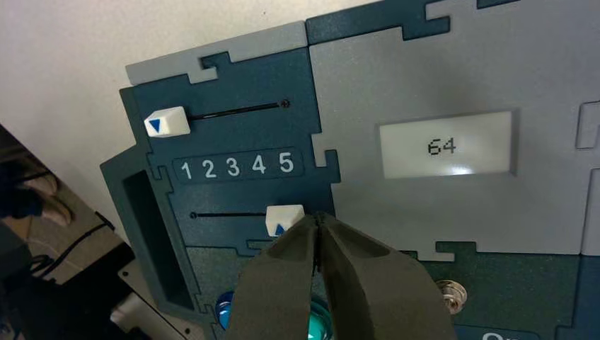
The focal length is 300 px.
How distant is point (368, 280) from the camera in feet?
0.247

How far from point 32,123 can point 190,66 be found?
0.965 feet

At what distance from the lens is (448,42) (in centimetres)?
11.1

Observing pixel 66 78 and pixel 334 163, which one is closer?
pixel 334 163

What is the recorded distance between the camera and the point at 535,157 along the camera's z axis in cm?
11.5

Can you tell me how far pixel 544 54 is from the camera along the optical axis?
10.3 centimetres

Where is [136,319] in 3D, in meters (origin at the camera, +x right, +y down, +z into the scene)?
(-0.262, 0.244, 0.482)

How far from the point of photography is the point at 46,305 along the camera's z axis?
0.266m

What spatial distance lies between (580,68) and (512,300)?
0.332 feet

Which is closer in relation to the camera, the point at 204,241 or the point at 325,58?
the point at 325,58

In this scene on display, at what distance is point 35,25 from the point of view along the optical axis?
27.5 centimetres

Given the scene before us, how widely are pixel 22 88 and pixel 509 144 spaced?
420 millimetres

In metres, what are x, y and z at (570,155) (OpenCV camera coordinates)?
(0.102, -0.005, 0.111)

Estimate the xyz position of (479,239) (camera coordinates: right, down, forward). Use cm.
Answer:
(8.0, 3.2, 13.2)

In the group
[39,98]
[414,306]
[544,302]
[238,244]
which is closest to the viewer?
[414,306]

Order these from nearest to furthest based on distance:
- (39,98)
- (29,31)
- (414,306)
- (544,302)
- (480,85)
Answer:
(414,306), (480,85), (544,302), (29,31), (39,98)

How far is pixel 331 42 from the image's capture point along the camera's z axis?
12.2 cm

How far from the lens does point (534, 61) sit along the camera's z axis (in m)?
0.105

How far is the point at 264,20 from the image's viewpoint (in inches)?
8.39

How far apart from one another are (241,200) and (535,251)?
137 millimetres

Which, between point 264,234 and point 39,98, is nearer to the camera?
point 264,234

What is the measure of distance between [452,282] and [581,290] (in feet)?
0.161

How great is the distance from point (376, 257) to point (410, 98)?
0.068 meters
